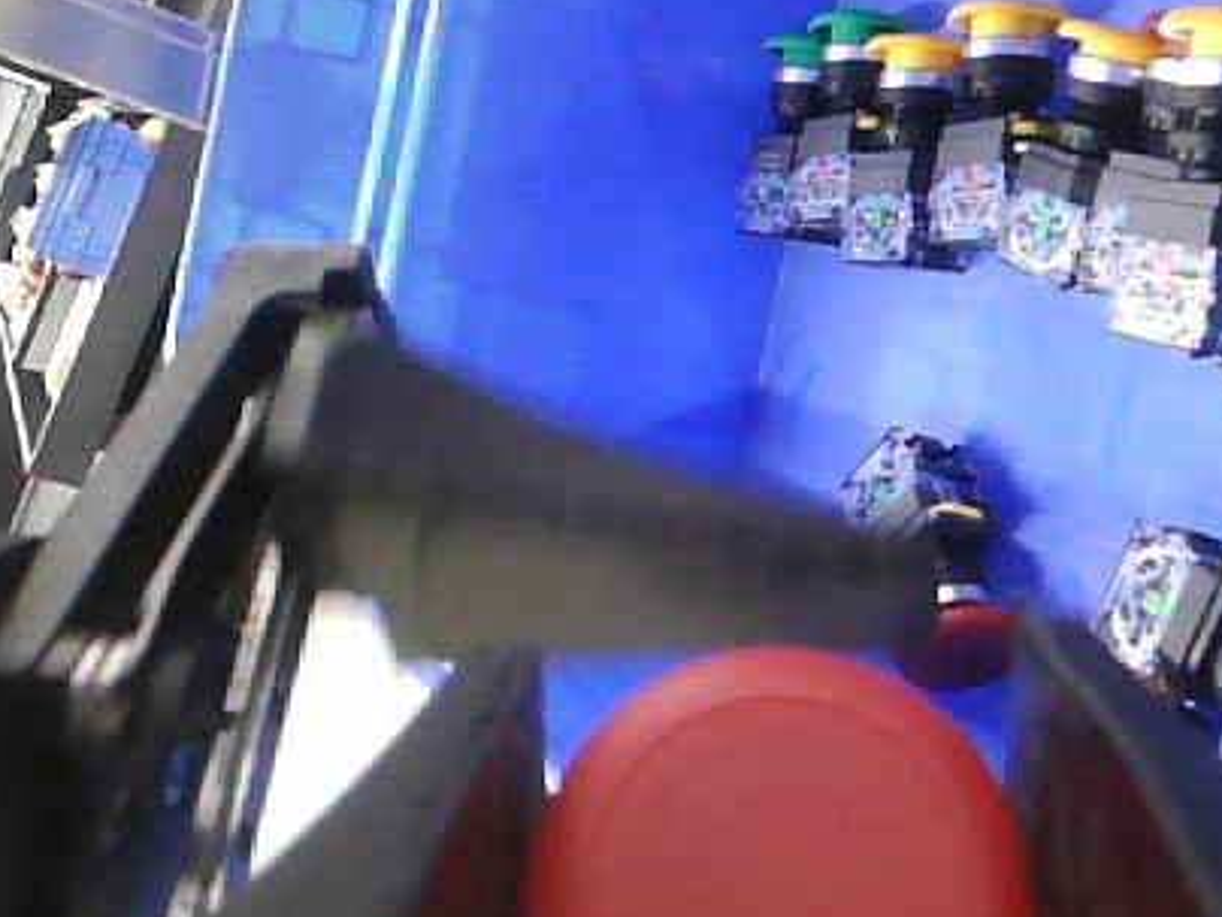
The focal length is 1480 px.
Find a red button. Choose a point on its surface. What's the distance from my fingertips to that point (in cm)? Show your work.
Where the fingertips would meet: at (779, 743), depth ≈ 11.7 cm
Red button: at (781, 909), depth ≈ 9.8 cm
Ahead = object depth - fingertip depth = 9.8 - 11.7 = -1.9 cm
Right of the fingertips ≈ 0.0 cm
Down from the fingertips ≈ 0.6 cm
Distance = √(ahead² + right² + down²) = √((-1.9)² + 0.0² + 0.6²) = 2.0 cm
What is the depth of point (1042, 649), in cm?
11.2
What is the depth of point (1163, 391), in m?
0.386
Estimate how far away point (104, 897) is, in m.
0.158
